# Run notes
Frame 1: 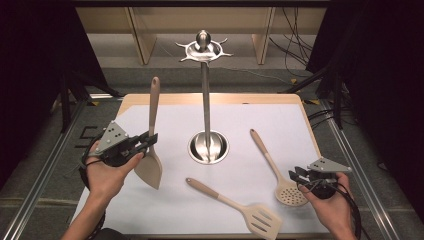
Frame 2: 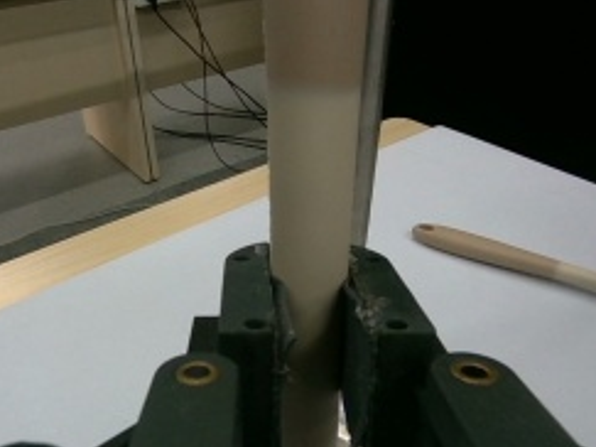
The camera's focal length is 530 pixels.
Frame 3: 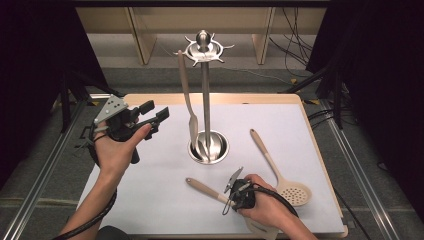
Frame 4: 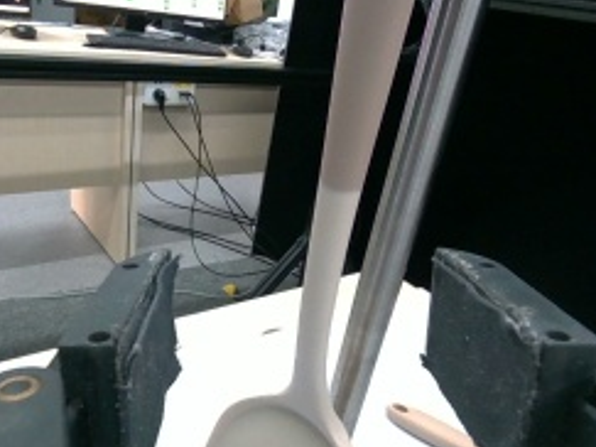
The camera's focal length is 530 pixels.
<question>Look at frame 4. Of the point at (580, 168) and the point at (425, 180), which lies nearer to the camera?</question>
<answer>The point at (425, 180).</answer>
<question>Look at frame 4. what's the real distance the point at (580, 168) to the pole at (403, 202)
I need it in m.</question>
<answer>It's about 1.126 metres.</answer>
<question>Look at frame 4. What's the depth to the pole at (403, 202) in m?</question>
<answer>It's roughly 0.212 metres from the lens.</answer>
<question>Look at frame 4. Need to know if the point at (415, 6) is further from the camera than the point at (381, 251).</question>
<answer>yes</answer>
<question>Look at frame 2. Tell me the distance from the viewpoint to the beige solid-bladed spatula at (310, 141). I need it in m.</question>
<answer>0.082 metres from the camera.</answer>
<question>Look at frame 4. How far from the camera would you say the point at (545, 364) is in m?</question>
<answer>It's roughly 0.074 metres from the lens.</answer>
